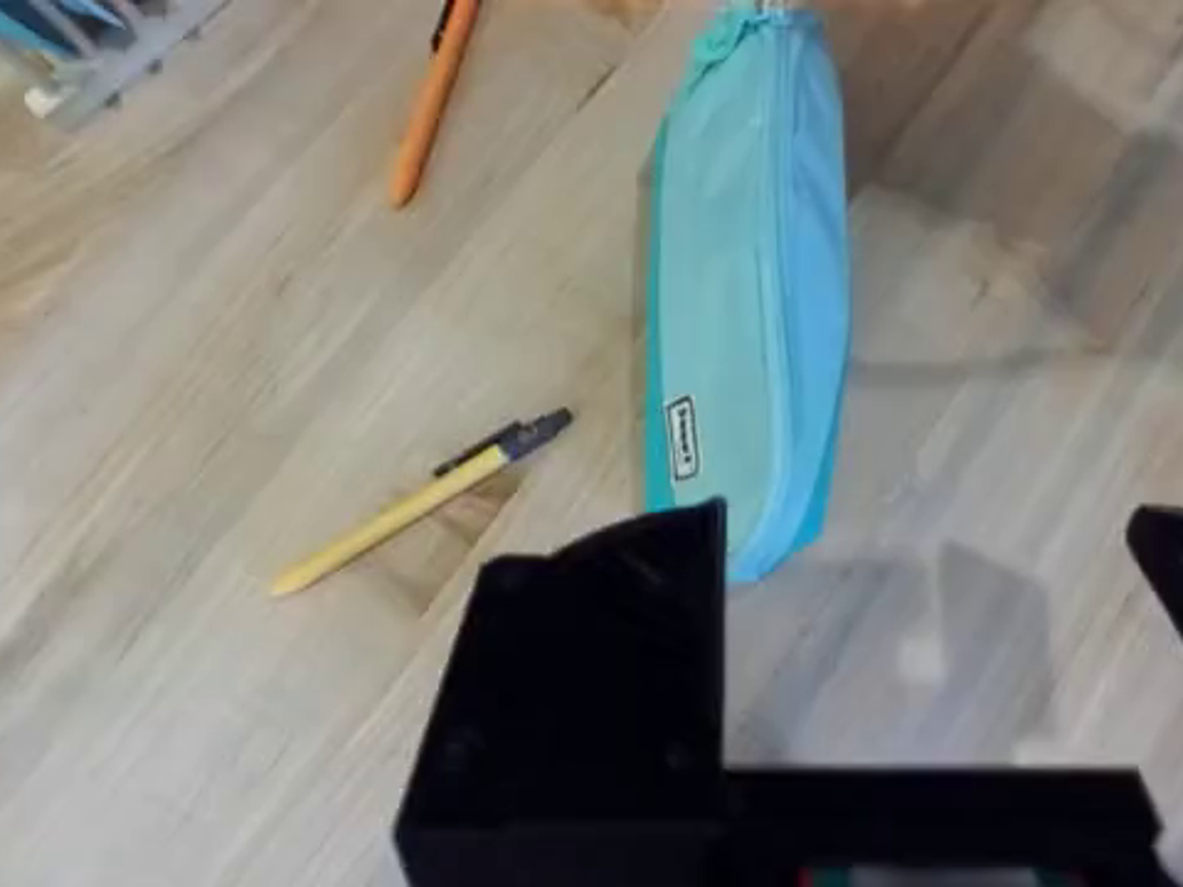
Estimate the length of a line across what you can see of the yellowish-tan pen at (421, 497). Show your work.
Physical size ≈ 14.5 cm
Edge pixels: (272, 588), (567, 409)
Size in pixels = sqrt((567 - 272)^2 + (588 - 409)^2) = 345 px
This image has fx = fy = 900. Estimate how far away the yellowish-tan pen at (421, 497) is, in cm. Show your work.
Distance = focal length * physical size / size in pixels = 900 * 14.5 / 345 = 37.8 cm
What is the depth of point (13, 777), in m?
0.37
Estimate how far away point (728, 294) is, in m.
0.34
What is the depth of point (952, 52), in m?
0.45
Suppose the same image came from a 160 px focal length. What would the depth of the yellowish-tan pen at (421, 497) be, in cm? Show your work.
Distance = focal length * physical size / size in pixels = 160 * 14.5 / 345 = 6.7 cm
